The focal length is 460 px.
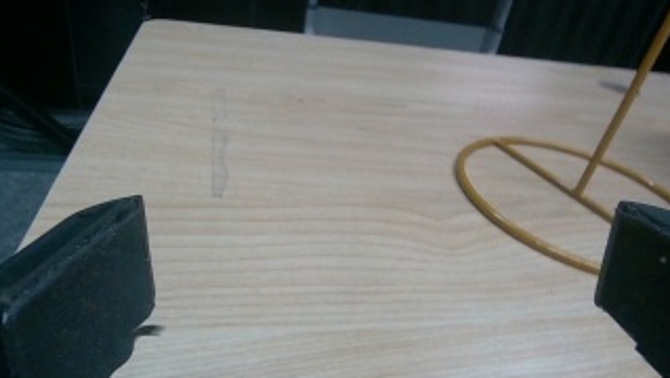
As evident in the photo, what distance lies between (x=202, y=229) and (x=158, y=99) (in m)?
0.155

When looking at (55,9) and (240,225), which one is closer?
(240,225)

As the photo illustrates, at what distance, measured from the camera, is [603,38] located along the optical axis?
2.318 meters

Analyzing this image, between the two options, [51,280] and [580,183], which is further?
[580,183]

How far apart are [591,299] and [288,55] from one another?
349 mm

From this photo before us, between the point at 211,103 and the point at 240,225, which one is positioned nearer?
the point at 240,225

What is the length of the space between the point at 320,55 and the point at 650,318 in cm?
43.4

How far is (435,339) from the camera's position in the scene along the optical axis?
0.182 meters

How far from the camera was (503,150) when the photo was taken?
1.123 ft

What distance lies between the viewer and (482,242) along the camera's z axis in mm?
241

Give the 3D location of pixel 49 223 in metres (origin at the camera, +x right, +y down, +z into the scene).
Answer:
(-0.130, 0.016, 0.205)

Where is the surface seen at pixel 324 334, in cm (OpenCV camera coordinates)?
(-0.4, 5.7, 17.6)

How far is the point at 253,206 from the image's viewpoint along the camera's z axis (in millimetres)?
238

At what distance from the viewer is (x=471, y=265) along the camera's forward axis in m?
0.225

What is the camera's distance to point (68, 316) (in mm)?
63

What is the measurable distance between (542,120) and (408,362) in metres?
0.319

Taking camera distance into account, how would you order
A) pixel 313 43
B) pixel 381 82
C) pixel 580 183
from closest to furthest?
pixel 580 183 → pixel 381 82 → pixel 313 43

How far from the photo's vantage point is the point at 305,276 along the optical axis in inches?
7.93

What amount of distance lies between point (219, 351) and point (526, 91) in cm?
43.2

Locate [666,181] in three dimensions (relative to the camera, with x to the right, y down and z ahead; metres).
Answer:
(0.251, -0.005, 0.344)

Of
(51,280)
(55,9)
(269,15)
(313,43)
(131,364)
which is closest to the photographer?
(51,280)

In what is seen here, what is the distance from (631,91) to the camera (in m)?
0.262

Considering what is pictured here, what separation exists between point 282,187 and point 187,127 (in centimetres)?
9.0
